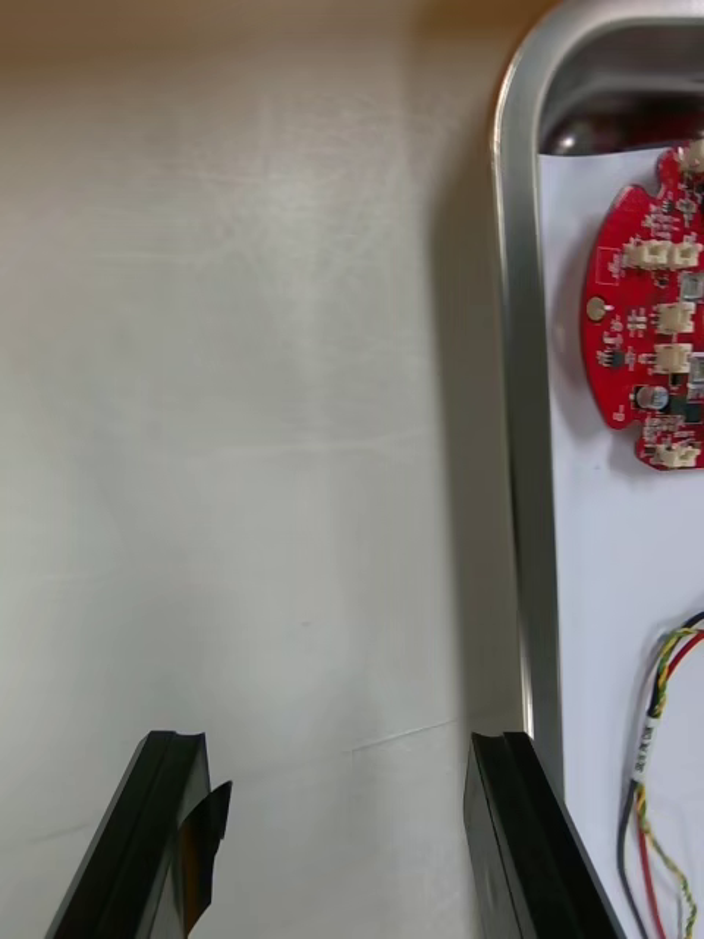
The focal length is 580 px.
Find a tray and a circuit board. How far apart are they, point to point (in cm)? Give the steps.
Tray: pixel (514, 440), depth ≈ 16.6 cm
Circuit board: pixel (644, 310), depth ≈ 15.8 cm
Difference in the image plane ≈ 4.9 cm
Depth difference = 16.6 - 15.8 = 0.8 cm
Total distance = √(difference in the image plane² + depth difference²) = √(4.9² + 0.8²) = 5.0 cm
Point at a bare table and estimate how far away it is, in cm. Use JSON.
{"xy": [250, 382], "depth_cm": 15.5}
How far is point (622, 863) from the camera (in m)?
0.20
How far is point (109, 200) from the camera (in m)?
0.14
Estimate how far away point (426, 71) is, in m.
0.15
